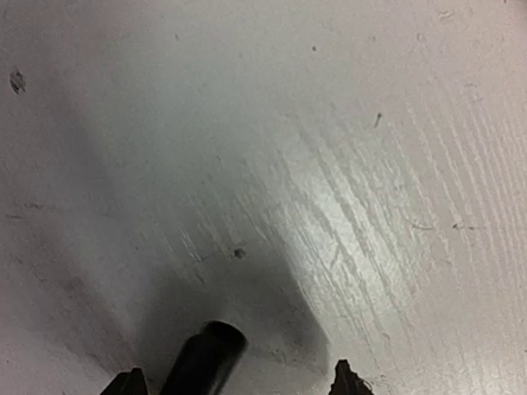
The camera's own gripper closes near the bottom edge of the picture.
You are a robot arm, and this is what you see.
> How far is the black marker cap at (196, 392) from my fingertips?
0.012 meters
